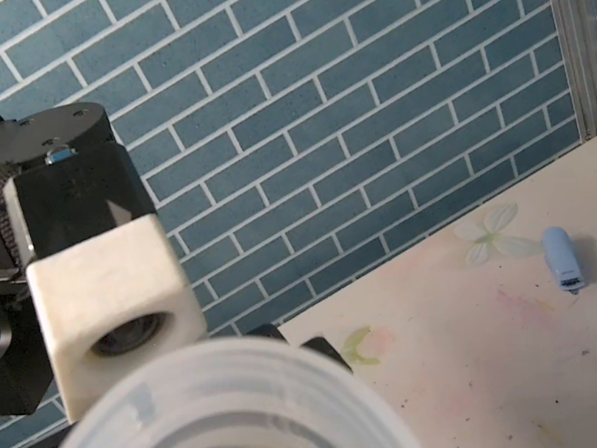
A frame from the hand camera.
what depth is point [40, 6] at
Somewhere near 505mm.
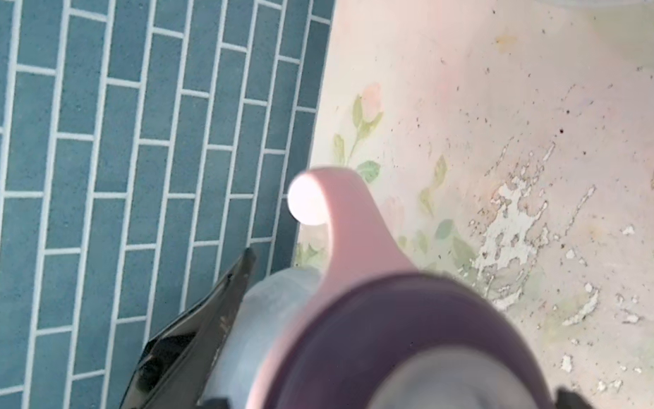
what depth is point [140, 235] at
Somewhere near 626mm.
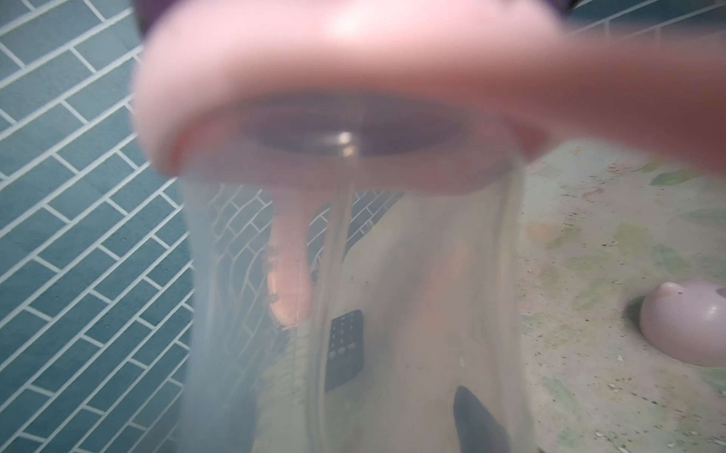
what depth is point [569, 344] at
Somewhere near 291mm.
